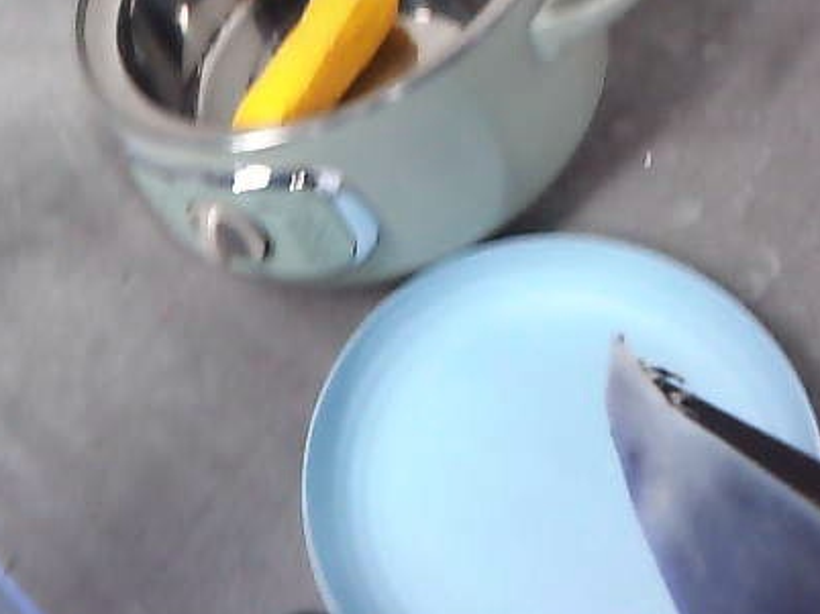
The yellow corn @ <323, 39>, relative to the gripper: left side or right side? I'm going with right.
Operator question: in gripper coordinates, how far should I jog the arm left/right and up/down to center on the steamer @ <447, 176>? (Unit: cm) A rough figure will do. It's 6 centimetres to the right and 6 centimetres down in the gripper's frame.
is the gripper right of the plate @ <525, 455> no
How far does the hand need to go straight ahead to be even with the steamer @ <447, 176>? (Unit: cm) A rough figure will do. About 25 centimetres.
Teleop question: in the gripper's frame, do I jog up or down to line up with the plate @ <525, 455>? In the tool frame, pointing straight at the plate @ <525, 455> requires the gripper to move down.
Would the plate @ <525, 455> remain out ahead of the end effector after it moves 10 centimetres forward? yes
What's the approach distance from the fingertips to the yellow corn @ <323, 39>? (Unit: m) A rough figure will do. I'd say 0.34 metres.
